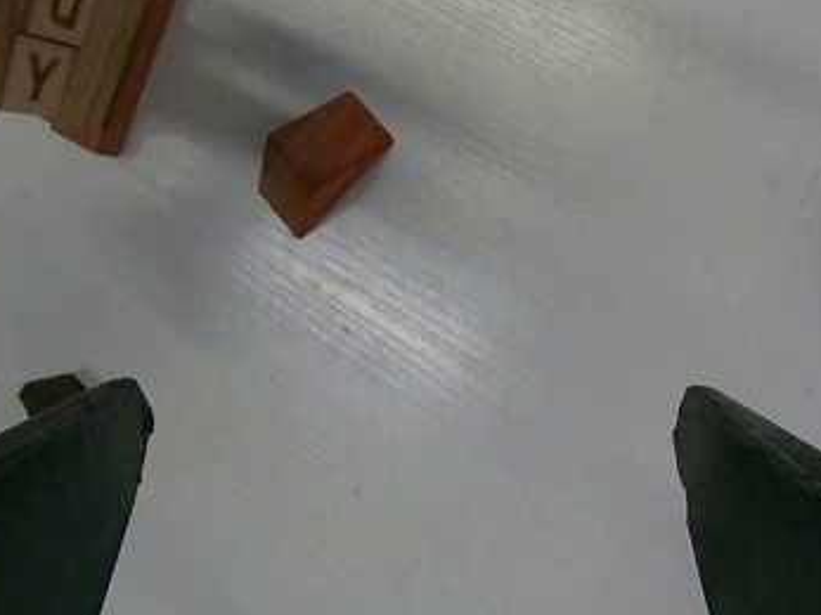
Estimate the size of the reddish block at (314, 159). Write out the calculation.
Physical size ≈ 5.5 cm
Edges: (271, 203), (366, 107)
Size in pixels = √((366 - 271)² + (203 - 107)²) = 135 px
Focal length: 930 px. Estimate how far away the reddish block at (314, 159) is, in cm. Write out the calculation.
Depth = focal length · physical size / size in pixels = 930 · 5.5 / 135 = 37.9 cm
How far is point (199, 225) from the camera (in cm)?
40.7
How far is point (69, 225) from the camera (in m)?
0.43
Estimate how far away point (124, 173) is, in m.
0.42
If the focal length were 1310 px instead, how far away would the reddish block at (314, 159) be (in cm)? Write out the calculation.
Depth = focal length · physical size / size in pixels = 1310 · 5.5 / 135 = 53.4 cm
